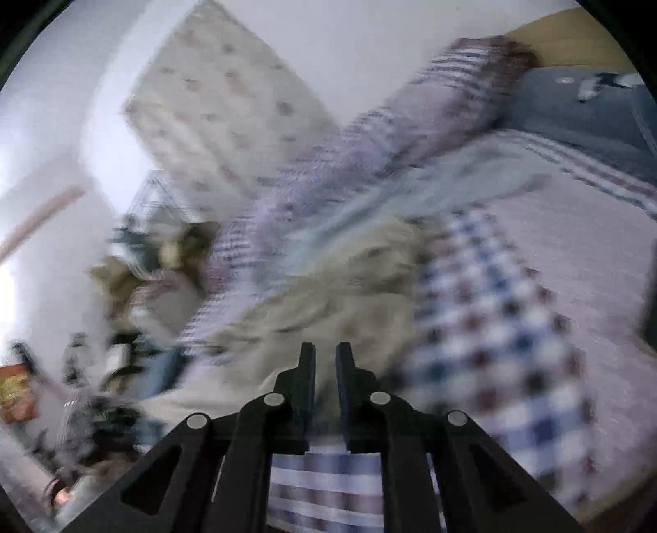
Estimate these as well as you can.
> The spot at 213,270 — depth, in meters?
1.238 meters
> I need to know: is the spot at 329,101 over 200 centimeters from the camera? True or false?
false
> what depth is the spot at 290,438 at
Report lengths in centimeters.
7.0 centimeters
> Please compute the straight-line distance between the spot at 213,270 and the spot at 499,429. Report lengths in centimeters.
132.4 centimeters
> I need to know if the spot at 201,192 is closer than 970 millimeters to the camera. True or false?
false
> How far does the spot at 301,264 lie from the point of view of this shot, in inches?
28.4 inches
